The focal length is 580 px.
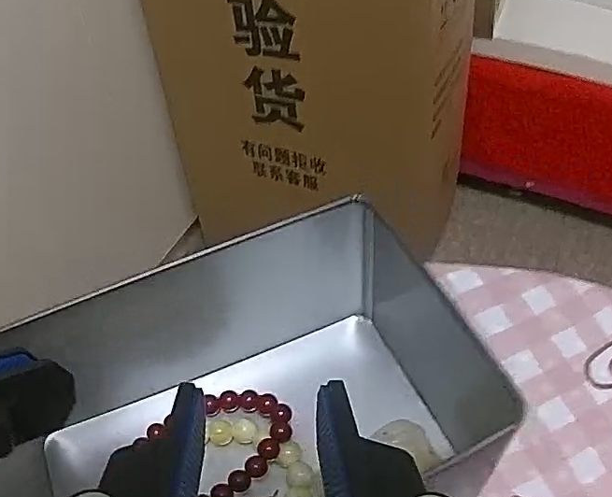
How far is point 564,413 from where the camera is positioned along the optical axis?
0.201 meters

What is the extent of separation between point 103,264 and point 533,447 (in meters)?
0.881

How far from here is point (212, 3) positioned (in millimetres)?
766

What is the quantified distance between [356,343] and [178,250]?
0.986 m

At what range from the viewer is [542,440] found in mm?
195

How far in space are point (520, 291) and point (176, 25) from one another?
74.3cm

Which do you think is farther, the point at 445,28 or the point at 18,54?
the point at 445,28

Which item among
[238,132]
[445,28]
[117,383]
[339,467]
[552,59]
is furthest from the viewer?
[552,59]

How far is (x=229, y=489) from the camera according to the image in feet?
0.602

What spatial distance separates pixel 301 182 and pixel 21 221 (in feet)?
1.483

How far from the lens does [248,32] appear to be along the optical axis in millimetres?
778

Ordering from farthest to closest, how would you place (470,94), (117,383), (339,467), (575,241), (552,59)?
(575,241) → (470,94) → (552,59) → (117,383) → (339,467)

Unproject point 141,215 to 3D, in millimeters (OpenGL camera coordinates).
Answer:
(-296, 61, -1017)

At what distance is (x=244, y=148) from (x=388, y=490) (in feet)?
2.949

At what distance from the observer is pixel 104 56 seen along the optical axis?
0.807m

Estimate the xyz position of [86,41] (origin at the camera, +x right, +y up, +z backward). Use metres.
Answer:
(-0.316, 0.304, -0.763)

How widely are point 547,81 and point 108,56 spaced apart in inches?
30.73

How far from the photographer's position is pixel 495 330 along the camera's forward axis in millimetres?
229

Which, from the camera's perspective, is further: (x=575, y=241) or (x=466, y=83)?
(x=575, y=241)

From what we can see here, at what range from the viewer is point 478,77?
3.444 feet

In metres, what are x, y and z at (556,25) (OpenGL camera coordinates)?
(0.529, 0.463, -1.067)

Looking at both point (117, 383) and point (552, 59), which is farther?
point (552, 59)

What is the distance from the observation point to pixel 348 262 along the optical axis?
0.211 metres
